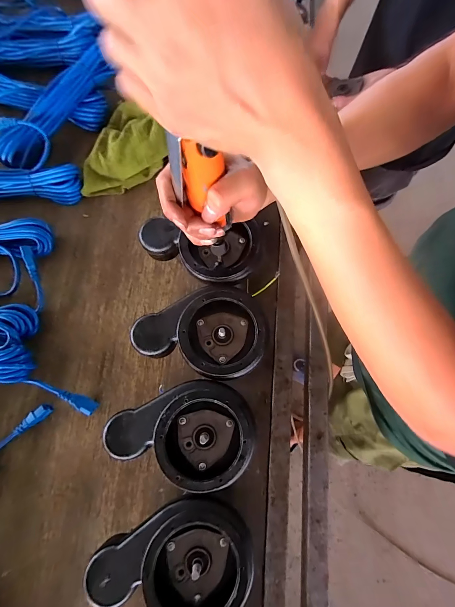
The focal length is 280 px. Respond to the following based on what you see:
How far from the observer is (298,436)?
1.057 m

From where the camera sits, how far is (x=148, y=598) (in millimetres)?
262

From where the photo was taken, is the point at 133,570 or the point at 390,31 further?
the point at 390,31

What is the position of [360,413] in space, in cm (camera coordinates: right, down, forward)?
(24.4, 20.1, 48.7)

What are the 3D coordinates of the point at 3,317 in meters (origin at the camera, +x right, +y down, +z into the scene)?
(-0.389, 0.028, 0.532)

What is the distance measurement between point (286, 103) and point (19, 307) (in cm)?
57.1

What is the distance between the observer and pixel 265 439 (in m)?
0.483

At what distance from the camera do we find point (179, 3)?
0.137 meters

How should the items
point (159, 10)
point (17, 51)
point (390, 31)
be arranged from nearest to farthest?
1. point (159, 10)
2. point (390, 31)
3. point (17, 51)

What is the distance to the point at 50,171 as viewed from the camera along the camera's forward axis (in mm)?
621

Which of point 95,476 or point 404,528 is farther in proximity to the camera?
point 404,528

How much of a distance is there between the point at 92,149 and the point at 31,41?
35.0 centimetres

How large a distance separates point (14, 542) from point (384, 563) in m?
1.360

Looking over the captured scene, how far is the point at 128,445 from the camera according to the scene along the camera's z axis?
320mm

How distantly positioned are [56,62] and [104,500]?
97.8cm

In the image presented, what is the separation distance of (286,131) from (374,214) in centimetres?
7.2

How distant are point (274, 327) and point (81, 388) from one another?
1.212 feet

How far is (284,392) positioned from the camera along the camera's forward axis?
50.7 centimetres

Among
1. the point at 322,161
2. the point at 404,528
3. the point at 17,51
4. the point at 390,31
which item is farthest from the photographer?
the point at 404,528

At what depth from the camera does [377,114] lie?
29.9 cm

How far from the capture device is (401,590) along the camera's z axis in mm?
1016

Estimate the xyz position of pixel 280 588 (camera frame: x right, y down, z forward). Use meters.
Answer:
(0.083, 0.444, 0.405)

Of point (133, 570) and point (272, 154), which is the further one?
point (133, 570)
